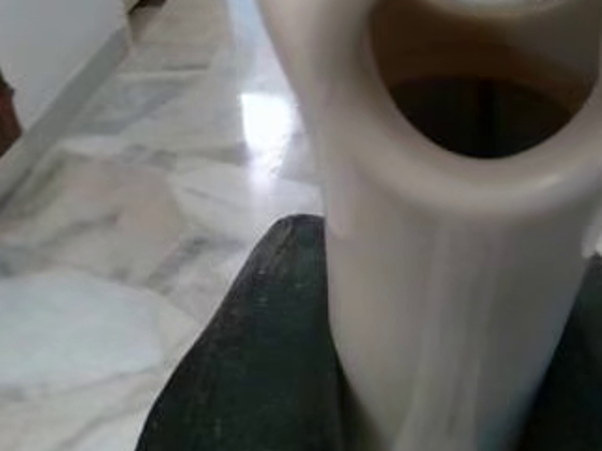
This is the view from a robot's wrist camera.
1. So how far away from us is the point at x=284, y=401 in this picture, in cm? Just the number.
6.4
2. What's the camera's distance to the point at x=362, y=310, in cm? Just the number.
6.3
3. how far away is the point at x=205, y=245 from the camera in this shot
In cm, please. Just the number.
129.7
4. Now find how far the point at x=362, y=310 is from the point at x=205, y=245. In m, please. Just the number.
1.245
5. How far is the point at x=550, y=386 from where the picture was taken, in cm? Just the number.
7.1
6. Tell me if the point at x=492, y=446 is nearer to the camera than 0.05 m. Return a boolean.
False
